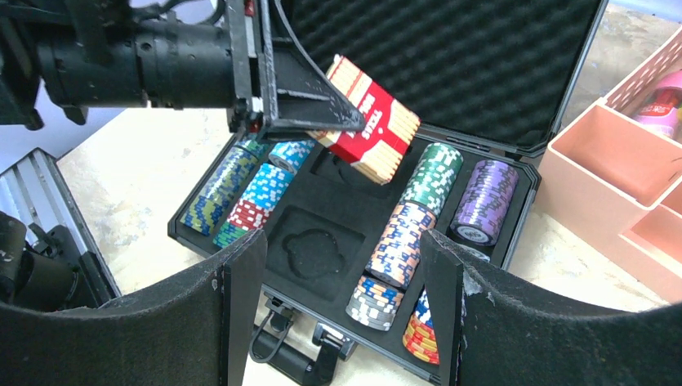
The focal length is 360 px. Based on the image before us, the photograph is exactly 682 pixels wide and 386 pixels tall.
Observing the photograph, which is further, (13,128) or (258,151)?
(13,128)

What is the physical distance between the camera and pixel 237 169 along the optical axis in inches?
15.22

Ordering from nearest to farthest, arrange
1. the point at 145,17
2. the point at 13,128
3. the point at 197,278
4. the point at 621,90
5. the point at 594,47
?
the point at 197,278
the point at 145,17
the point at 621,90
the point at 594,47
the point at 13,128

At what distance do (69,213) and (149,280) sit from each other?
0.627 feet

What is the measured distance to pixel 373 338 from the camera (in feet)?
0.920

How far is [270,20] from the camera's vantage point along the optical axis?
253 millimetres

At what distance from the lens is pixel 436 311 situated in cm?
12.4

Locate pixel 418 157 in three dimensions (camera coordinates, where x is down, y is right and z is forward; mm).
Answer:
(-35, 77, 353)

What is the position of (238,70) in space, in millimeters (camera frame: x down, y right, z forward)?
(-79, -66, 230)

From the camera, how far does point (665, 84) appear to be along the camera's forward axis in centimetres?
33.2

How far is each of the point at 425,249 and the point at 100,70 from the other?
215 mm

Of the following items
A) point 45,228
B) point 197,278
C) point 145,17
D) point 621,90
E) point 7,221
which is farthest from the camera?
point 45,228

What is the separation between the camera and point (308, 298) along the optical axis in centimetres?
31.1

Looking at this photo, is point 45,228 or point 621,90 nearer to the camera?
point 621,90

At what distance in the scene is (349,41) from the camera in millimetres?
412

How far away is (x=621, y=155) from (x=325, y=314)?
0.295 m

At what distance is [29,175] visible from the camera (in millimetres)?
569

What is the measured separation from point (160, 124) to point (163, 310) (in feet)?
1.842

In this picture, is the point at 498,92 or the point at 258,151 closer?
the point at 498,92

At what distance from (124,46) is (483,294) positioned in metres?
0.239

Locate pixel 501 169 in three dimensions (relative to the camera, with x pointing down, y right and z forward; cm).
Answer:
(-2.0, 14.1, 30.8)

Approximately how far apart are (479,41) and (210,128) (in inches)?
14.83

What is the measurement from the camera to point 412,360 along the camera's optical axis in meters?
0.266
